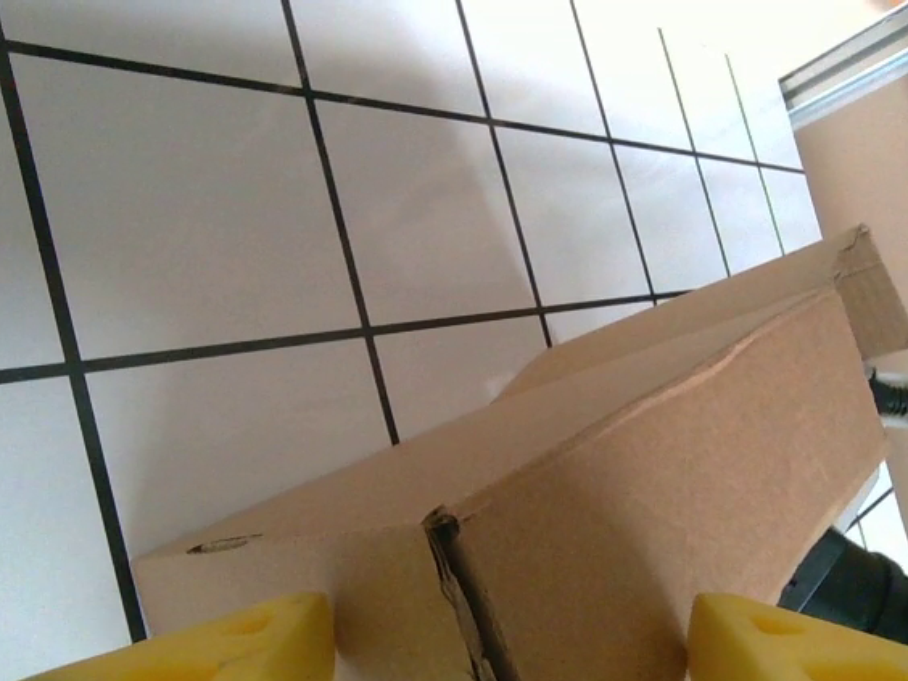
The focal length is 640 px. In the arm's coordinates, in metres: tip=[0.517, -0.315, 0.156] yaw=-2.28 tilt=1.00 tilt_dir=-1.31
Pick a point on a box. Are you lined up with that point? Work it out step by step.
Box: pixel (511, 562)
Where the gripper would land if lowered vertically: (508, 621)
Error right in the picture ≈ -0.012 m
Error up in the picture ≈ 0.008 m
Picture right, in the arm's axes = (cos(yaw), sin(yaw)) = (cos(-2.28), sin(-2.28)) = (-0.651, -0.759)
Picture up, in the arm's axes = (-sin(yaw), cos(yaw)) = (0.759, -0.651)
Move = error right × picture right + error up × picture up = -0.012 × (-0.651, -0.759) + 0.008 × (0.759, -0.651) = (0.014, 0.004) m
New position = tip + move = (0.517, -0.315) + (0.014, 0.004) = (0.531, -0.311) m
Distance to move = √(0.014² + 0.004²) = 0.015 m
Lined up (within 0.02 m)? 0.015 < 0.02, so yes
